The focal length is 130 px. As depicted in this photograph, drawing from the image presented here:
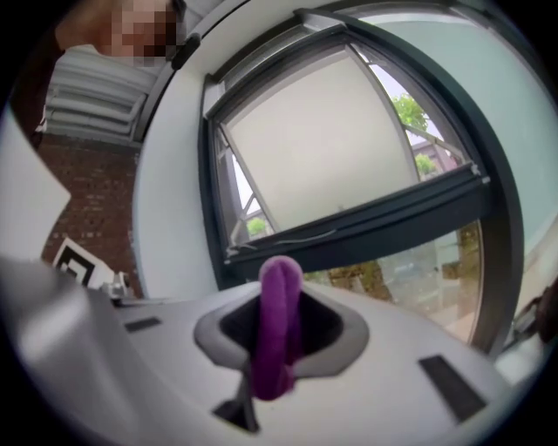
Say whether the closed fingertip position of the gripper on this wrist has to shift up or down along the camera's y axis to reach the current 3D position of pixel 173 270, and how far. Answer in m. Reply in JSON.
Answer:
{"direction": "down", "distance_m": 0.108}

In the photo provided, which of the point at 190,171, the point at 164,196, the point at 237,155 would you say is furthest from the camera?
the point at 237,155

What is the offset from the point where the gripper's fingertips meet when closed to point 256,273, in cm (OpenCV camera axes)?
(-7.4, 12.4, 30.1)

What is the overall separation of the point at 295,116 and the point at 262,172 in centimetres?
32.8

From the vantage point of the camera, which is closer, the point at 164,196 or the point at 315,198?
the point at 164,196

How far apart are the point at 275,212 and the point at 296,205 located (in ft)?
0.41

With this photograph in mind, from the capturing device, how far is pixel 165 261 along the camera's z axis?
12.64 inches

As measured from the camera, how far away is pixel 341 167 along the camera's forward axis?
527mm

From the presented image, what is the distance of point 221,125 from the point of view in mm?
609

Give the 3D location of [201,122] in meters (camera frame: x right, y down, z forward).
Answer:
(-0.443, -0.546, 0.563)

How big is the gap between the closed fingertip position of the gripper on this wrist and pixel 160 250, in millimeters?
429

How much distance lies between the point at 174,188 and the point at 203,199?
0.12 metres

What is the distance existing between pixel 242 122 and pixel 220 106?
152 mm

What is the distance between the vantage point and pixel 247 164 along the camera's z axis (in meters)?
0.70

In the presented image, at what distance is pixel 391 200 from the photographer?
0.22 metres

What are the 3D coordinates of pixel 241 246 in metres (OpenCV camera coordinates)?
(-0.134, 0.086, 0.419)

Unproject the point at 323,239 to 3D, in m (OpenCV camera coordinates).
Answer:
(0.094, 0.043, 0.288)

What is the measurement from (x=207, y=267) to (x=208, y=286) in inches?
2.72

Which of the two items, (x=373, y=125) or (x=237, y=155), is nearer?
(x=373, y=125)

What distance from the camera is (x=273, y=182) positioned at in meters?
0.67

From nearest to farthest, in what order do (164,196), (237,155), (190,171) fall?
1. (164,196)
2. (190,171)
3. (237,155)

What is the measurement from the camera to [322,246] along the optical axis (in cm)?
30.5

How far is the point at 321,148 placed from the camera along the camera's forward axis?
533 mm

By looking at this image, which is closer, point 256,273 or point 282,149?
point 256,273

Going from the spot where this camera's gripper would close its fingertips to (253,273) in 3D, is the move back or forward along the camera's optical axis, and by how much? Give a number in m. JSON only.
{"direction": "forward", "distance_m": 0.309}

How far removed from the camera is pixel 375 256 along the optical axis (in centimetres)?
24.7

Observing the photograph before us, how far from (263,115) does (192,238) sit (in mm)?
673
